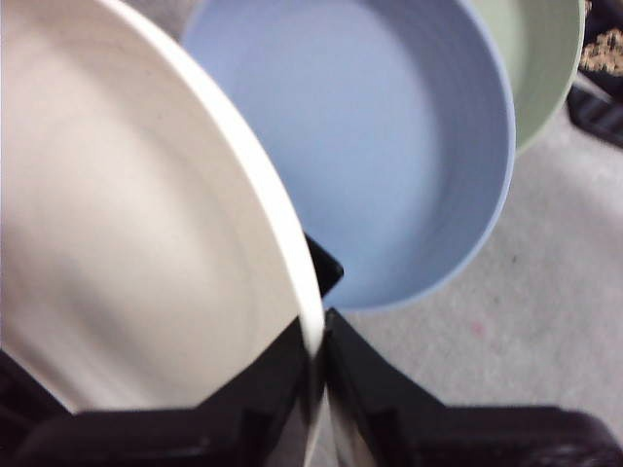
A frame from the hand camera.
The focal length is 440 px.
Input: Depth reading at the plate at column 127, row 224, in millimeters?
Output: 157 mm
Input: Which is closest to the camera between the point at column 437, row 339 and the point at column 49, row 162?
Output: the point at column 49, row 162
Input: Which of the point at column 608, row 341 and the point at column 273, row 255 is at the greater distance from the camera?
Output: the point at column 608, row 341
